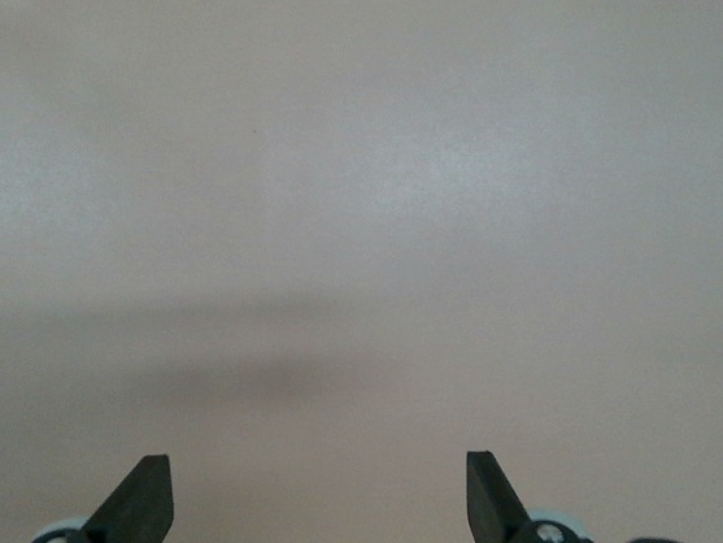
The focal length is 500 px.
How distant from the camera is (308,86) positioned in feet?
1.869

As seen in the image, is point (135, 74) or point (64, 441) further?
point (64, 441)

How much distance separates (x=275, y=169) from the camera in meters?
0.579

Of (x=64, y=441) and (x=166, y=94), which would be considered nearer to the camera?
(x=166, y=94)

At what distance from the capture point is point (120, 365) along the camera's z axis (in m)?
0.602

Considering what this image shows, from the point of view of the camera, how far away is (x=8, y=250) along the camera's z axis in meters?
0.588

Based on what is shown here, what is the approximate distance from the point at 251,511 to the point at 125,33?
1.927 feet

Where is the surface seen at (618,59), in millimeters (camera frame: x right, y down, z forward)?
(289, -238, 567)

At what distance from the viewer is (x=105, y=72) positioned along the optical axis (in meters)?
0.568

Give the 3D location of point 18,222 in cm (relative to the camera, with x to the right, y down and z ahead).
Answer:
(-40.7, -5.8, 58.5)

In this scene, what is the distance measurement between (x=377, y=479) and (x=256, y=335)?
232mm

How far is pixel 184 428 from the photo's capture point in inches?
23.98

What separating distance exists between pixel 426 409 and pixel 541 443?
148mm

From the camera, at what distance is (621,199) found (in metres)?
0.582

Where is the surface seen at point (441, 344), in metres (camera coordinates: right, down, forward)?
(0.095, 0.087, 0.598)

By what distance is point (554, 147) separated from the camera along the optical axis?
1.891ft

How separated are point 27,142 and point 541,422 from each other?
2.277 ft

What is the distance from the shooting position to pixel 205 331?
1.960 ft

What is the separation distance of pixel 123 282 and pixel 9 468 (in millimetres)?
283

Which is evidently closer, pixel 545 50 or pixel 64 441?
pixel 545 50

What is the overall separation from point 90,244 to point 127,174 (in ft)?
0.313
